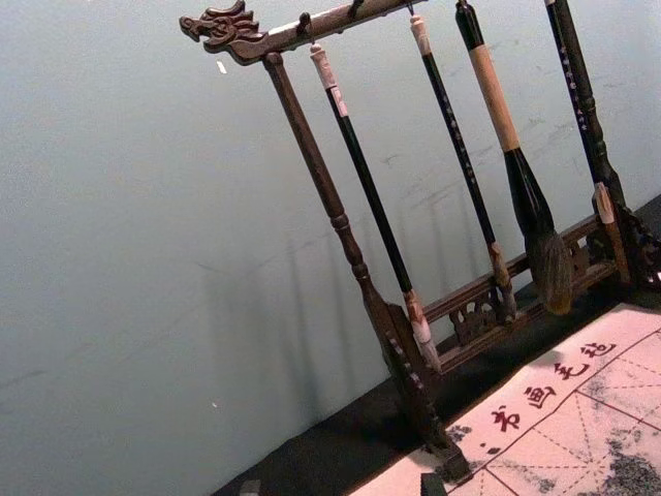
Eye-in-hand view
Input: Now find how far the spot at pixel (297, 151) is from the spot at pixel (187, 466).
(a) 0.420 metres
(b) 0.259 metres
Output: b
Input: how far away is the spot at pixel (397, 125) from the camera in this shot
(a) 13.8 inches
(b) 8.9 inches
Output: a
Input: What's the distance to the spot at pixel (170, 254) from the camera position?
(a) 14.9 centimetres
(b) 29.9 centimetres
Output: b
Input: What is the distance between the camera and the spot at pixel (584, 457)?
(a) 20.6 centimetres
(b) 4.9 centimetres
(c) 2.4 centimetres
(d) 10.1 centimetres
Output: a
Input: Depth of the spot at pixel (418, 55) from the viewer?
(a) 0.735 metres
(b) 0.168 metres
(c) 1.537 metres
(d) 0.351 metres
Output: d
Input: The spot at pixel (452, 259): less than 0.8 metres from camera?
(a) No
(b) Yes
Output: b
